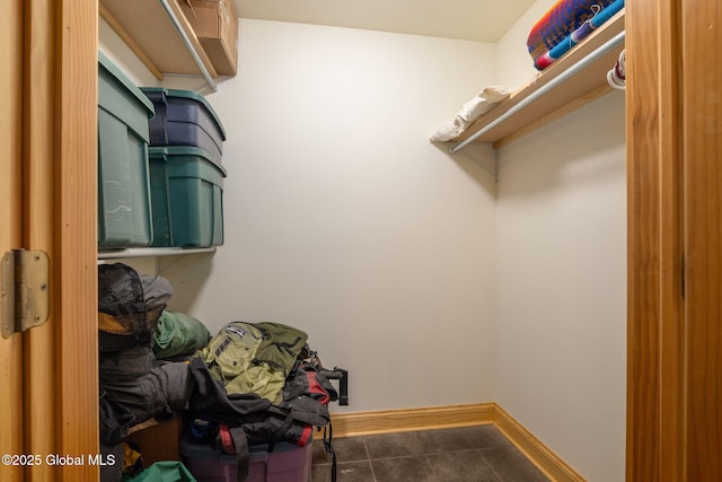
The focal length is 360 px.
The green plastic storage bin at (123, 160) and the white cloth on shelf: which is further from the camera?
I think the white cloth on shelf.

